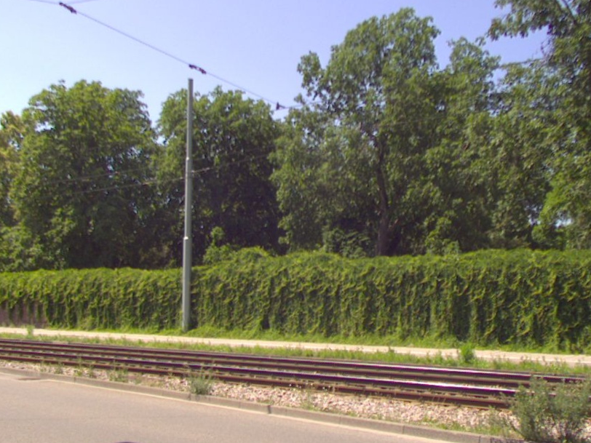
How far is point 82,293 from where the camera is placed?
114 feet

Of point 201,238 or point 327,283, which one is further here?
point 201,238

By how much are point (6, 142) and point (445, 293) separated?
1661 inches

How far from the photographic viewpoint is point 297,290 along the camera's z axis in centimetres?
2651

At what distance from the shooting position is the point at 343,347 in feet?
77.6

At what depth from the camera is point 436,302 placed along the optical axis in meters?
23.1

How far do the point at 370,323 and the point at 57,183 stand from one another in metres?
24.1

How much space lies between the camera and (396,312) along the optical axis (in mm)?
23975

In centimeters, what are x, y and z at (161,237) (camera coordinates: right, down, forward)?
(-752, 90, 4050)

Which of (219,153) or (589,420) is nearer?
(589,420)

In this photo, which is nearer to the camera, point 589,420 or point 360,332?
point 589,420

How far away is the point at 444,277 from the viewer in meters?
23.0

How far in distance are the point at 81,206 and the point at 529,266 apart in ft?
89.4

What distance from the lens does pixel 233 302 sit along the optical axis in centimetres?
2848

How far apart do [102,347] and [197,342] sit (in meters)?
4.13

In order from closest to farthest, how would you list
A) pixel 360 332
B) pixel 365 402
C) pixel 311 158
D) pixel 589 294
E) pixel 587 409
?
1. pixel 587 409
2. pixel 365 402
3. pixel 589 294
4. pixel 360 332
5. pixel 311 158

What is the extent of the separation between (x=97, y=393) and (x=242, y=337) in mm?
15025

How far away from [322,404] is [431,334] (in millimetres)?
13060

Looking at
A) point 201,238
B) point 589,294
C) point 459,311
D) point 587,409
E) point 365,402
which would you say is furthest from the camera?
point 201,238

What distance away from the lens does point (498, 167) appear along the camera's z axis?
89.1ft

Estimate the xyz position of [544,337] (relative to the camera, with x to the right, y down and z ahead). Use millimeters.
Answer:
(7170, 3282, 20926)

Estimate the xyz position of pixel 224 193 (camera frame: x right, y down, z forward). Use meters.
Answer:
(-4.26, -1.59, 43.29)

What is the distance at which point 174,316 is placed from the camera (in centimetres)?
3072
